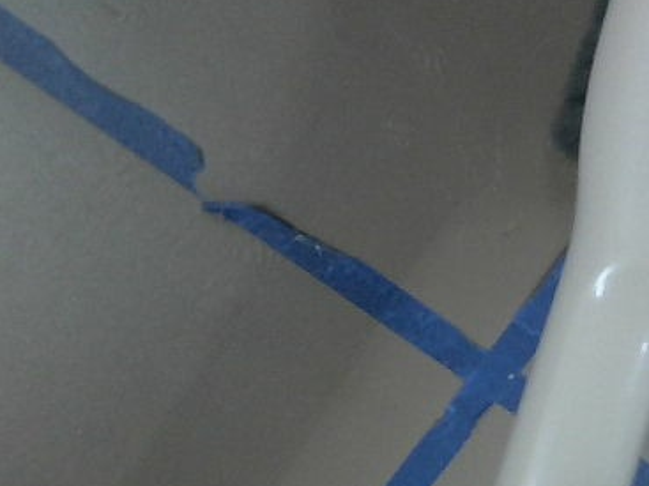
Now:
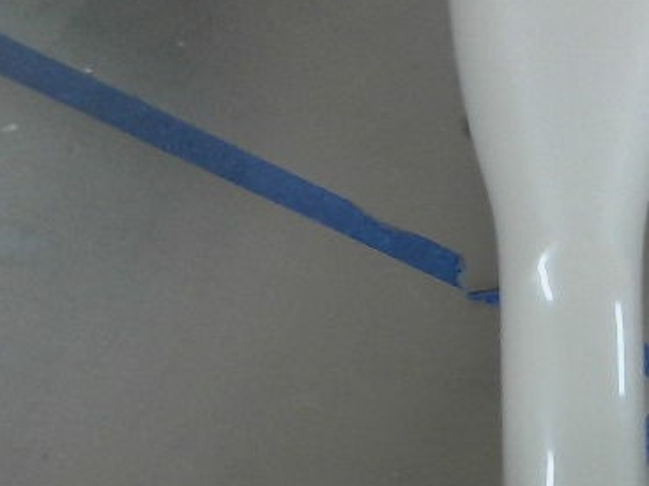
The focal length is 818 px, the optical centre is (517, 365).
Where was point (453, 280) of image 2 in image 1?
[183, 177]
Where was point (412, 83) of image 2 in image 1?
out of view
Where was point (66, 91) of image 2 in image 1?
out of view
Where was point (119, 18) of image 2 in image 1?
out of view
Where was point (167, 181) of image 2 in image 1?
out of view
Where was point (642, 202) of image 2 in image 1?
moved
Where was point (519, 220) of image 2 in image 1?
moved
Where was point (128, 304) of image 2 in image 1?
out of view
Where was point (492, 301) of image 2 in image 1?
[237, 220]
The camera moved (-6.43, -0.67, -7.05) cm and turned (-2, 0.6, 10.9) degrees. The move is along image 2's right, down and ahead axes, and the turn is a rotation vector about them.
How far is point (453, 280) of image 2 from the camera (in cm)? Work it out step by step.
Match in image 1: (183, 177)
Lens distortion: small
With the camera's turn undone = (183, 177) rotated by (2, -0.6, -10.9) degrees = (138, 214)
Shift in x = 138 - 453 = -315 px
Pixels from centre = 138 - 517 = -379 px
Depth = (focal length * move right - pixels from centre * move ahead) / shift = (818 * (-6.43) - (-379) * (-7.05)) / (-315) = (-5259.74 - 2671.95) / (-315) = -7931.69 / (-315) = 25.2 cm
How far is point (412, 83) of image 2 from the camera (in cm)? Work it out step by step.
Match in image 1: out of view, so can't triangulate
Depth by eye ≈ 23.5 cm
